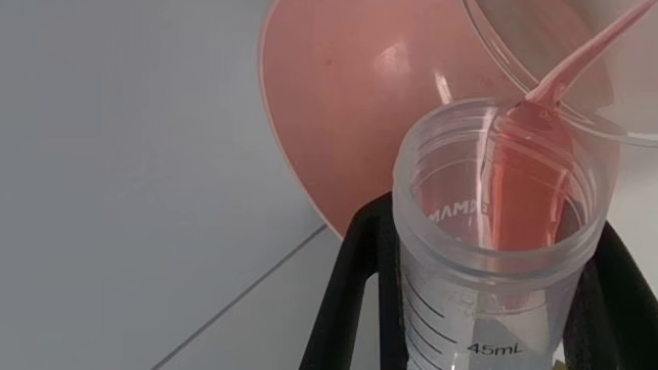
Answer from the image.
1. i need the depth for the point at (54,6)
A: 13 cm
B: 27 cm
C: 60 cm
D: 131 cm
B
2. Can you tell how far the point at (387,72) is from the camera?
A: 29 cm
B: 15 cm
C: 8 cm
A
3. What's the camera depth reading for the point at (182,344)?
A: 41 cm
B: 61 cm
A
